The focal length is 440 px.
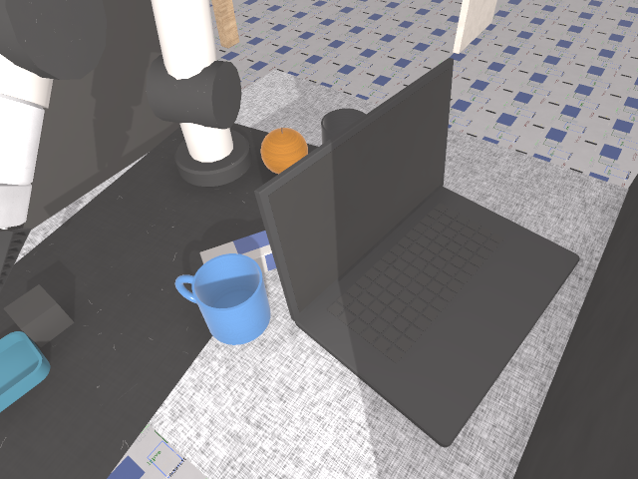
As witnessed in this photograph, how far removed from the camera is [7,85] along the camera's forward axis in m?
0.34

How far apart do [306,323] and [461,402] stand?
201 mm

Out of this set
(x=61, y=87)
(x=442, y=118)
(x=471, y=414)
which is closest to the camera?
(x=471, y=414)

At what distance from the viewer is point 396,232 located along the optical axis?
654 mm

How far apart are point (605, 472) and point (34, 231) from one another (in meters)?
0.78

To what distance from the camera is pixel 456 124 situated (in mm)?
2398

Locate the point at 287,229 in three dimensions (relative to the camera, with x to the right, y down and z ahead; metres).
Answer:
(-0.034, -0.011, 0.470)

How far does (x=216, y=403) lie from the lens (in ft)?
1.66

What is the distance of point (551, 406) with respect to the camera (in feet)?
1.43

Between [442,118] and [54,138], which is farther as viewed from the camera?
[54,138]

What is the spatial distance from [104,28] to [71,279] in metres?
0.38

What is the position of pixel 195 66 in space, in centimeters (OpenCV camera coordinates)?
(-17.7, -24.9, 63.1)

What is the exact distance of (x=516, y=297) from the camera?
1.868 feet

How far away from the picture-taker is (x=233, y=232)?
684mm

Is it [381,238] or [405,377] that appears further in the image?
[381,238]

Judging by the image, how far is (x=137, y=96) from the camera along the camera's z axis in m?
1.12

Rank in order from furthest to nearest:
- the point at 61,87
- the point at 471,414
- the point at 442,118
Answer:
the point at 61,87
the point at 442,118
the point at 471,414

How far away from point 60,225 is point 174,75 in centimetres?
30.9

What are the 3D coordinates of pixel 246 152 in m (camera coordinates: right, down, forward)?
(-0.126, -0.152, 0.763)

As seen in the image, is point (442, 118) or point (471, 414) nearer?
point (471, 414)

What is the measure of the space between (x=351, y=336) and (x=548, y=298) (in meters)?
0.26

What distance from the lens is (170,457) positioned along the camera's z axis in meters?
1.33

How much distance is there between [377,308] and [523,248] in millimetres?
236
